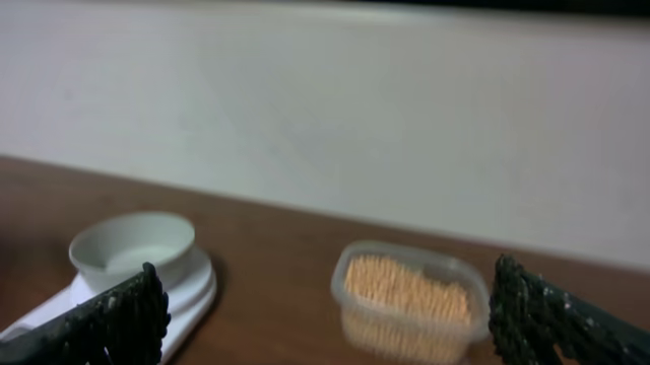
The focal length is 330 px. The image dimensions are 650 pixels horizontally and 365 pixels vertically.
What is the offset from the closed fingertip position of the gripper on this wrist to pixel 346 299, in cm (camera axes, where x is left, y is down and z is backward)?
(-2.5, 8.4, -23.3)

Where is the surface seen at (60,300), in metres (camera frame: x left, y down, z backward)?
(0.278, 0.127, -0.346)

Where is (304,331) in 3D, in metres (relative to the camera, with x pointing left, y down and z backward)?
(0.020, 0.168, -0.367)

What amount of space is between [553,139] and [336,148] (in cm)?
35.9

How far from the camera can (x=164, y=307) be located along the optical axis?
97 millimetres

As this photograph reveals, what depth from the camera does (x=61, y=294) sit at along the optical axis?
0.352 m

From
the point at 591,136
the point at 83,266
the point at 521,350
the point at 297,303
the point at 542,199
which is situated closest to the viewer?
the point at 521,350

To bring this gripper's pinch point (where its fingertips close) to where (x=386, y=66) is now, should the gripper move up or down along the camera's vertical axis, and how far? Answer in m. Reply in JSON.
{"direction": "up", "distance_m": 0.228}

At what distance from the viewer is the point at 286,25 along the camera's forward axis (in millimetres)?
566

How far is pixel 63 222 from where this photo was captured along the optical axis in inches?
21.42

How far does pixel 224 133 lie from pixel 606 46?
64.4 centimetres

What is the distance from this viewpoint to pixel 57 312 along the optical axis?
0.332 m

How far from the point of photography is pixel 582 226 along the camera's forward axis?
56.1 cm

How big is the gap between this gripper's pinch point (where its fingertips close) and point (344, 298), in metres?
0.250

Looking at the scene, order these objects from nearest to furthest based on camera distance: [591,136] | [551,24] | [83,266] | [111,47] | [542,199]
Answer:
[83,266]
[551,24]
[591,136]
[542,199]
[111,47]

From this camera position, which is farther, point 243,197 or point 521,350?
point 243,197

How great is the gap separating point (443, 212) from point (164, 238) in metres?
0.463

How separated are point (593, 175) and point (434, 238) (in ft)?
0.901

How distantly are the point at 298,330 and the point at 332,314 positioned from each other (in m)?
0.048

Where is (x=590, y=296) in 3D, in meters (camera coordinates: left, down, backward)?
(-0.393, 0.169, -0.476)

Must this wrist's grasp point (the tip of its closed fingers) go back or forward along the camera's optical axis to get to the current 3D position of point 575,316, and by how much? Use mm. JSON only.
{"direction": "back", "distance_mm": 30}

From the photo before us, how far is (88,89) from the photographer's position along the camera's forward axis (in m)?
0.692

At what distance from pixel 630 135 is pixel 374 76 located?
40.9cm

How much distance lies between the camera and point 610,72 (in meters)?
0.490

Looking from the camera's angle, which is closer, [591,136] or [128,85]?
[591,136]

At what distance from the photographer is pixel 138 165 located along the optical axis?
0.718m

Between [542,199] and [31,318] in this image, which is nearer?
[31,318]
